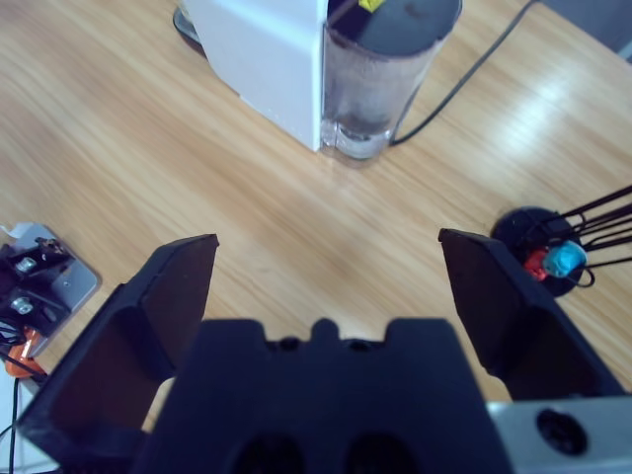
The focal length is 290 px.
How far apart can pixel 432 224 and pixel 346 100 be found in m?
0.176

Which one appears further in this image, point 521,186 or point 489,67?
point 489,67

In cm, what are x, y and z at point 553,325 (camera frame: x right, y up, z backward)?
(5.4, -1.7, -6.8)

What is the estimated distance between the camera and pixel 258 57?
0.281 m

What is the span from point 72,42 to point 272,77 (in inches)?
13.08

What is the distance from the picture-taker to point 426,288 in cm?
33.3

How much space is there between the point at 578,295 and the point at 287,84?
397mm

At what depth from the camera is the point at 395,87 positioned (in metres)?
0.231

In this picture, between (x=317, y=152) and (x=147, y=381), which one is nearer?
(x=147, y=381)

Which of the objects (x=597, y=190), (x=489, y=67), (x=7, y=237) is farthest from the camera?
(x=489, y=67)

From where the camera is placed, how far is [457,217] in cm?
35.3

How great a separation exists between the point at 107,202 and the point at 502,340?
1.344 ft

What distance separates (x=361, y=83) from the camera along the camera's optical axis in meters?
0.230

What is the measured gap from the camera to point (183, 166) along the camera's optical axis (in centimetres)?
35.5

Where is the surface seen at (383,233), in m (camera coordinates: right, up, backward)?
(0.070, 0.021, -0.346)

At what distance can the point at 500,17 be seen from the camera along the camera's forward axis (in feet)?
1.375

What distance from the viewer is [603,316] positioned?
333 millimetres

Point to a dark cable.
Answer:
[479,63]
